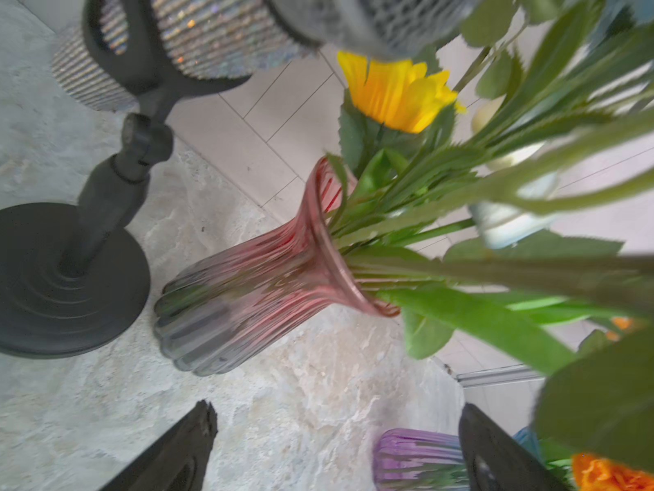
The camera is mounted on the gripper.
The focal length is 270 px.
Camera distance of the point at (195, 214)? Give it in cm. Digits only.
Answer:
31.3
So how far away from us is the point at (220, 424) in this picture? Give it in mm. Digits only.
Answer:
257
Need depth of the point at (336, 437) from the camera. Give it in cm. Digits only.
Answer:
34.5
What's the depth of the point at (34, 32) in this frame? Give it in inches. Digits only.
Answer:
10.4
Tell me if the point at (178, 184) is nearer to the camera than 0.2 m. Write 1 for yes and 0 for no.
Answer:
0
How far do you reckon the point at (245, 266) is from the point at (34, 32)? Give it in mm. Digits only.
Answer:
289
